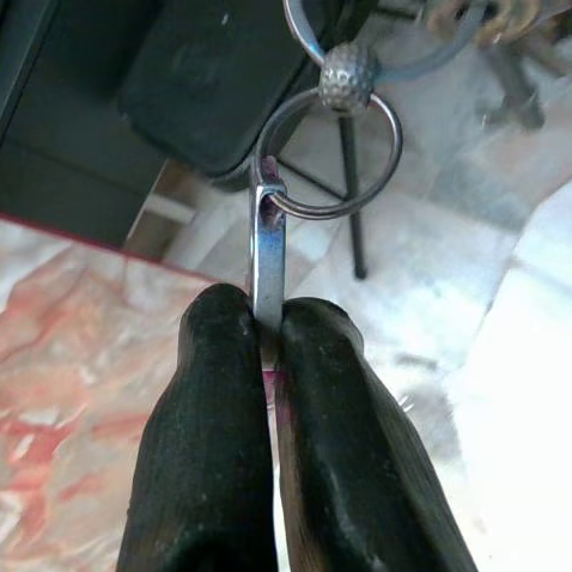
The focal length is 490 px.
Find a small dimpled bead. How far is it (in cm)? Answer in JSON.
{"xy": [350, 68], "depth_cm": 9.3}
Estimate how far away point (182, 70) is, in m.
0.797
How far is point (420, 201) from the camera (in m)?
0.890
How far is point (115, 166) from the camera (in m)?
0.915
